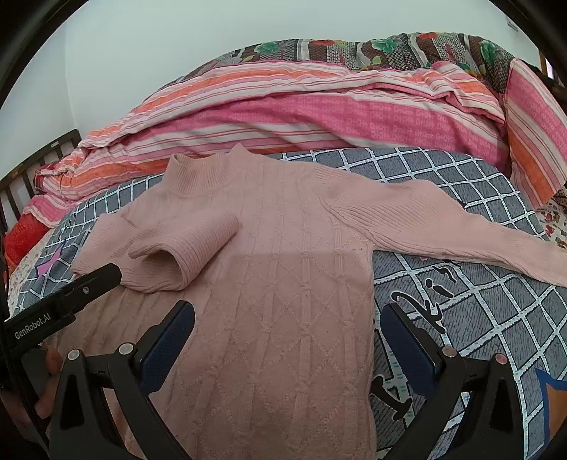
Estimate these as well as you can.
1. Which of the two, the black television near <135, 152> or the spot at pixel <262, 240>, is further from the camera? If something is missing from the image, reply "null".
null
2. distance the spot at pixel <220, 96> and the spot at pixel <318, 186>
Around 0.243 meters
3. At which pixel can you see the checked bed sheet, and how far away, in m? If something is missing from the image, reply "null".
<460, 283>, 0.127 meters
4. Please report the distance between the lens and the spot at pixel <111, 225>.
Around 0.261 meters
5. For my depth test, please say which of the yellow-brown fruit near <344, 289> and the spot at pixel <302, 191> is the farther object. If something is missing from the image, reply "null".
null
